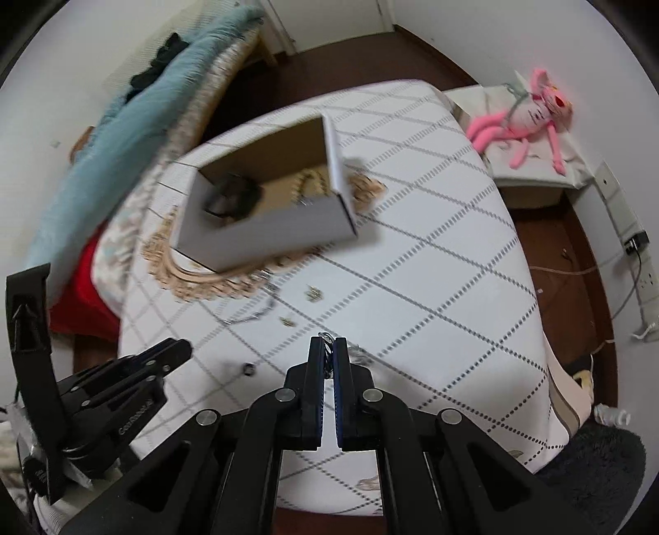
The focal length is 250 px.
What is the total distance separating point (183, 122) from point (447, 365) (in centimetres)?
83.2

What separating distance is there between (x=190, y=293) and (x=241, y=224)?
0.15 metres

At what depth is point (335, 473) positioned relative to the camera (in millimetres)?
174

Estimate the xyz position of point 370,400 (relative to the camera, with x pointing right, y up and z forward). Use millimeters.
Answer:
(13, -37, 71)

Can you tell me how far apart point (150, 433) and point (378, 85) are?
2.091 ft

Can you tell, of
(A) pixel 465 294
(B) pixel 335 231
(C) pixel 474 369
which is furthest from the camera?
(B) pixel 335 231

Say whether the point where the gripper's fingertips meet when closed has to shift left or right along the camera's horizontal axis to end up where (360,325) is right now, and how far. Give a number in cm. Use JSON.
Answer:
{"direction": "right", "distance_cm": 2.7}

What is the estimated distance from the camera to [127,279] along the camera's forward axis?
390mm

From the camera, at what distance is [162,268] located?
0.33 metres

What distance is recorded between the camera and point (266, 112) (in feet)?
3.77

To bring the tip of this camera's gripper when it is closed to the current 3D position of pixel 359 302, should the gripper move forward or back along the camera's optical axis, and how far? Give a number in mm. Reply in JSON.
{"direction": "forward", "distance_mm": 93}

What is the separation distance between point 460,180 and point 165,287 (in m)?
0.40

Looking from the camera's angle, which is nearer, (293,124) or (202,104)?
(293,124)

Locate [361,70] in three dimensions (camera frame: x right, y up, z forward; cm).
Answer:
(19.2, 120.2, 108.3)

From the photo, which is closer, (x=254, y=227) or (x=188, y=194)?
(x=254, y=227)

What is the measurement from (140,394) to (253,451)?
0.303 ft

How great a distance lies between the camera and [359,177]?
0.878 ft

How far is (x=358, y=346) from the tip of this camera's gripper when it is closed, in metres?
0.09

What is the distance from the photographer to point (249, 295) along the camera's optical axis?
0.851 ft

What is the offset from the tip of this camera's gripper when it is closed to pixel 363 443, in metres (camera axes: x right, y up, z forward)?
(0.009, -0.011, -0.067)

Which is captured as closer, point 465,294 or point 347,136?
point 465,294

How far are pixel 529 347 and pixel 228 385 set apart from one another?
28.7 centimetres

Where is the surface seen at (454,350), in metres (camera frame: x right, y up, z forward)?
(0.103, -0.057, 0.182)

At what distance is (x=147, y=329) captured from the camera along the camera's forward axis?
299 mm

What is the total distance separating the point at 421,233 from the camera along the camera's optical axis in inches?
8.81

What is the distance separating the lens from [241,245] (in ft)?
0.77

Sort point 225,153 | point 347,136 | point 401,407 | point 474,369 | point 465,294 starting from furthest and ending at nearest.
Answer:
point 347,136
point 225,153
point 465,294
point 474,369
point 401,407
